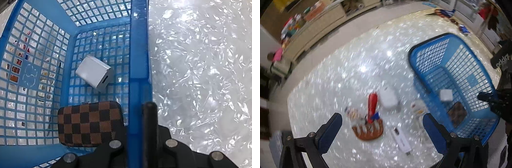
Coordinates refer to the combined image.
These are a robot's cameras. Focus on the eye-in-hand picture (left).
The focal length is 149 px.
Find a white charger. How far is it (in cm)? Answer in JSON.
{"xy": [94, 73], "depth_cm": 20.2}
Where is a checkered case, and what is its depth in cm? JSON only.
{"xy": [90, 122], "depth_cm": 19.4}
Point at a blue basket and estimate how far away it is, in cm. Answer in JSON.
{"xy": [139, 13], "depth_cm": 8.3}
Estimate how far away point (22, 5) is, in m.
0.139
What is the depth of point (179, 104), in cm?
20.4
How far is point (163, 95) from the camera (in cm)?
21.2
